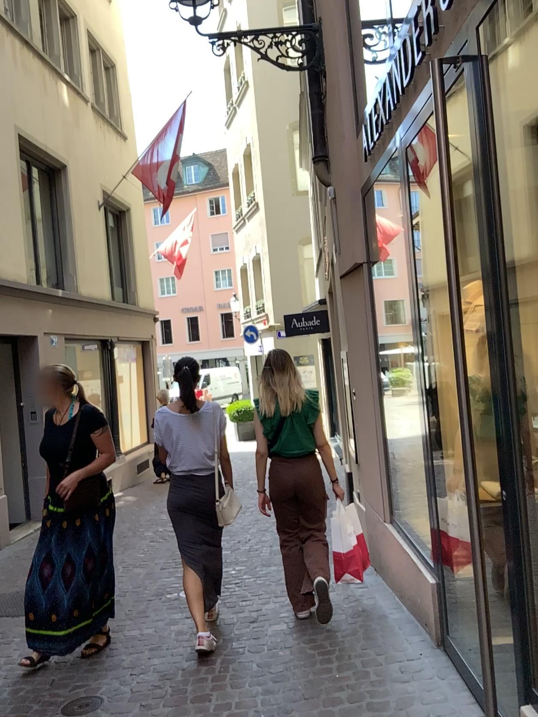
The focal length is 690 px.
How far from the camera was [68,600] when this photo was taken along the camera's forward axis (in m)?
3.82

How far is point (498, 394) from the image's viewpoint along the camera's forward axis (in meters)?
2.32

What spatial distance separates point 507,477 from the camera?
2.36 meters

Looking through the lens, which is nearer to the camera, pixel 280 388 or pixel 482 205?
pixel 482 205

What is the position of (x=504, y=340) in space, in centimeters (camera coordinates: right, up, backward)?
(76, 6, -221)

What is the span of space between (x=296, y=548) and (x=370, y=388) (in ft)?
3.79

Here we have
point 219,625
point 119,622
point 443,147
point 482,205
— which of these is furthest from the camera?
point 119,622

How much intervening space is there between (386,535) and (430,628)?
3.66 feet

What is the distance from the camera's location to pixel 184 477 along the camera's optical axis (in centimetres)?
397

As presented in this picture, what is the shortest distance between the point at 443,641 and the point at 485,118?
2.40 metres

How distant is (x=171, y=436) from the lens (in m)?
3.99

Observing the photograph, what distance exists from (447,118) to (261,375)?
7.05 ft

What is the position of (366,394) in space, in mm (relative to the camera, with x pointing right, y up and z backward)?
(658, -243, -4620)

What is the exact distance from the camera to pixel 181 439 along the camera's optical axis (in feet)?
13.0

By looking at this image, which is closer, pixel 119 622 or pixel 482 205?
pixel 482 205

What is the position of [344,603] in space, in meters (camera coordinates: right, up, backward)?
(0.46, -1.48, -4.17)

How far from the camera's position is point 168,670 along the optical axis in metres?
3.57

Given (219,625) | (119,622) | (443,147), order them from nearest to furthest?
1. (443,147)
2. (219,625)
3. (119,622)

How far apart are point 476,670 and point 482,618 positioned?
0.96 meters

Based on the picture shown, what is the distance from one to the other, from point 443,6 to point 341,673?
2.84 m

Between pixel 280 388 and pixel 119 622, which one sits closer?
pixel 280 388

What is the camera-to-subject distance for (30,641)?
12.5 feet

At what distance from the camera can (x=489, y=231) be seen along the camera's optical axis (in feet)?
7.17
